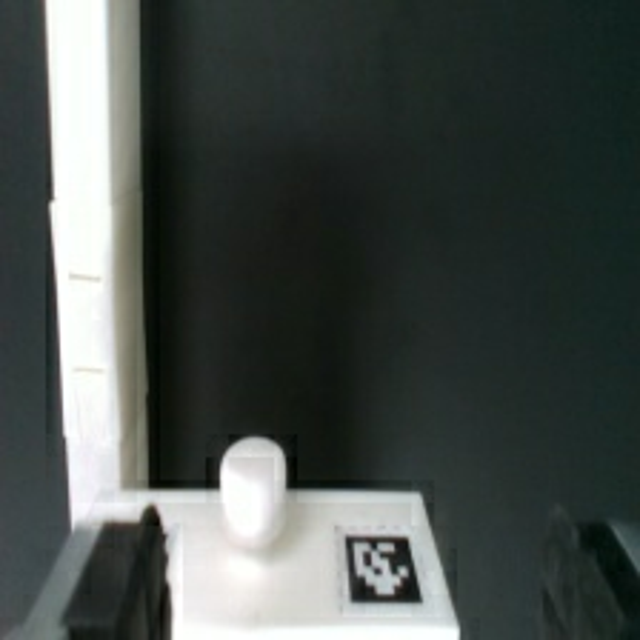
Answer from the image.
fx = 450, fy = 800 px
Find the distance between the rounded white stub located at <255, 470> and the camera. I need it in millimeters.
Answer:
approximately 126 millimeters
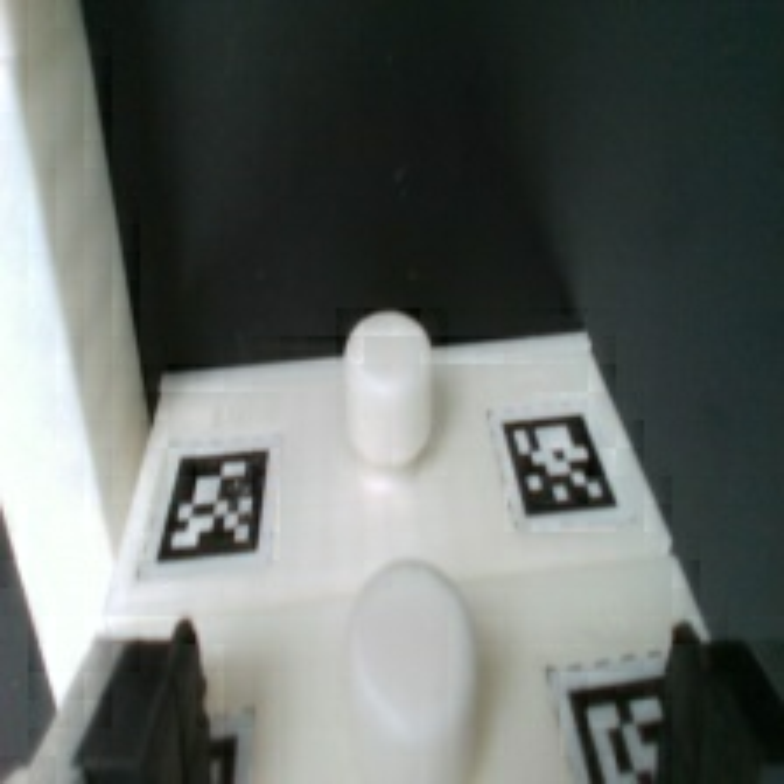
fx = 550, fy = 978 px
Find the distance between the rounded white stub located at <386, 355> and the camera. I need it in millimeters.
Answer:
approximately 116 millimeters
